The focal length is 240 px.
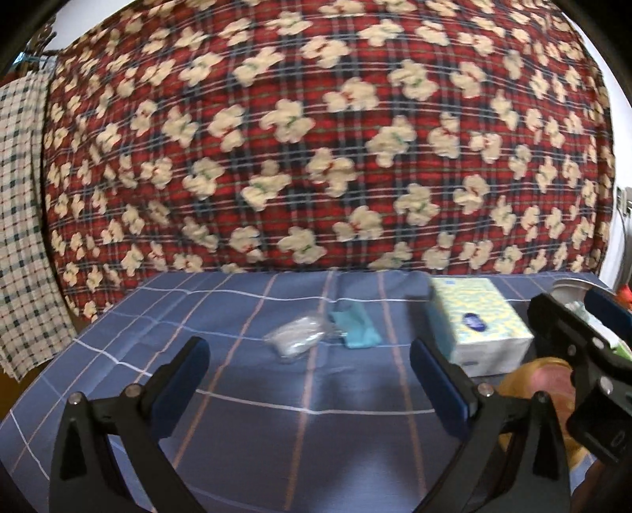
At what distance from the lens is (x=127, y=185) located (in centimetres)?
37.5

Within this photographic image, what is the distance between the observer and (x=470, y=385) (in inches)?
2.57

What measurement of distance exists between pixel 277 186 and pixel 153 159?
0.810 ft

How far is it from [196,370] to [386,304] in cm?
28.1

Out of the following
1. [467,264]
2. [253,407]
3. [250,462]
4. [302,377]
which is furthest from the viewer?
[467,264]

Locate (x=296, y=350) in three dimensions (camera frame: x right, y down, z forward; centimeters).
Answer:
(-1.3, 7.7, 22.3)

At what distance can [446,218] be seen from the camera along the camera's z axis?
35.9 centimetres

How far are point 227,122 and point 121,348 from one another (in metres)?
0.36

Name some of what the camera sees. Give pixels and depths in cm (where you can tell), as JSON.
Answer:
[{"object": "blue checked tablecloth", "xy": [245, 399], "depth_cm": 18.8}, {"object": "clear plastic packet", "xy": [297, 336]}, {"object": "tissue pack", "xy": [476, 324], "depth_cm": 18.2}, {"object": "checked cloth", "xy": [20, 217]}]

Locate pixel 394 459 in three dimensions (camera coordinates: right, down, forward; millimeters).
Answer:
(62, 138, 127)

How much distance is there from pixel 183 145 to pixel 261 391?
388 millimetres

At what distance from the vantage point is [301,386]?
202 millimetres

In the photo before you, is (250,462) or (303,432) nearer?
(250,462)

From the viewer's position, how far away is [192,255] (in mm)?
455

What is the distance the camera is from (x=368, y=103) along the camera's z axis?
0.934 feet

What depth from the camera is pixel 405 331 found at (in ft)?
0.88

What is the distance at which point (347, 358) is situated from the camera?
23.3 cm

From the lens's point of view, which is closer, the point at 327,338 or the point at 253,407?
the point at 253,407
